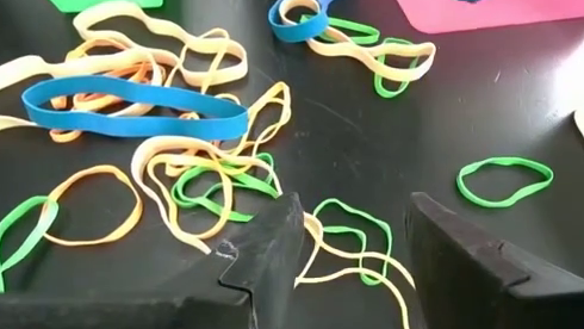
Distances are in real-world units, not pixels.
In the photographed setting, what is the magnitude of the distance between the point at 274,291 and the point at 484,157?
0.873 feet

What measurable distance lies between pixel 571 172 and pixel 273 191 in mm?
231

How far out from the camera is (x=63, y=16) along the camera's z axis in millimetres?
363

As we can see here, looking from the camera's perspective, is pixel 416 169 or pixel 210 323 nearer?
pixel 210 323

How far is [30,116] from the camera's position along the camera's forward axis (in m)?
0.28

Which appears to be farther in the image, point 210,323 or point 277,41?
point 277,41

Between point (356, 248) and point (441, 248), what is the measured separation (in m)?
0.18

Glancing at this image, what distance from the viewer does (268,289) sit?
0.07 metres

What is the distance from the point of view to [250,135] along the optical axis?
0.30 m

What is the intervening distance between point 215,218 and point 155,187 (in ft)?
0.16

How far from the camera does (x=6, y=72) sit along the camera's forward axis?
1.021 feet

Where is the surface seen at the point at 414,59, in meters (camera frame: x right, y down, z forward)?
(0.110, -0.095, 0.339)

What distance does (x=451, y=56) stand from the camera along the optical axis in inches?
13.64

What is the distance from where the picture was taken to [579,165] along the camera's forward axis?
0.29m

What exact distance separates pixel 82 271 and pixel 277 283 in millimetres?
212

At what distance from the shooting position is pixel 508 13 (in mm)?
351

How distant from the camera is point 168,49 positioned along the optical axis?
34.1 centimetres

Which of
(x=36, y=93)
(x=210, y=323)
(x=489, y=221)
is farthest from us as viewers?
(x=36, y=93)

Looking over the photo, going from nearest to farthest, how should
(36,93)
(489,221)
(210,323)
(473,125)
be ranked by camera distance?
(210,323)
(489,221)
(36,93)
(473,125)

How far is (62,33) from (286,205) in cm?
34.9

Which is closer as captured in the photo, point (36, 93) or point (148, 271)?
point (148, 271)

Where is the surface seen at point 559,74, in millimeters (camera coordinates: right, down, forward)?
(251, -84, 339)

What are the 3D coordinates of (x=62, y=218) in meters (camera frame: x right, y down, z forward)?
(-0.147, 0.035, 0.262)
